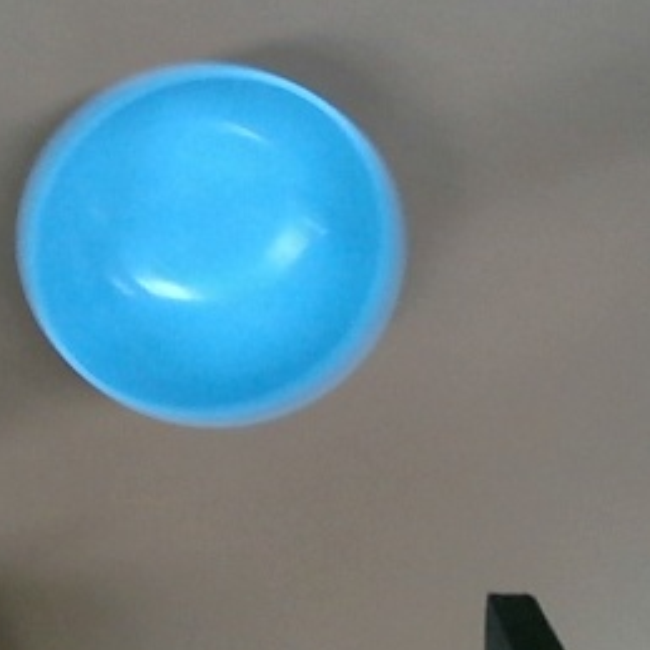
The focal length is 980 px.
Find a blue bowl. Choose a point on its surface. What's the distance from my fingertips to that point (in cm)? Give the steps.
Where the fingertips would meet: at (202, 616), depth ≈ 16.4 cm
Blue bowl: at (209, 227), depth ≈ 39.2 cm
Ahead = object depth − fingertip depth = 39.2 − 16.4 = 22.8 cm
Right of the fingertips ≈ -1.1 cm
Down from the fingertips ≈ -7.1 cm
Distance = √(ahead² + right² + down²) = √(22.8² + (-1.1)² + (-7.1)²) = 23.9 cm
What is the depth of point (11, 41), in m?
0.370
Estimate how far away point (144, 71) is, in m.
0.380
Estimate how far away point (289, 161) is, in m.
0.381
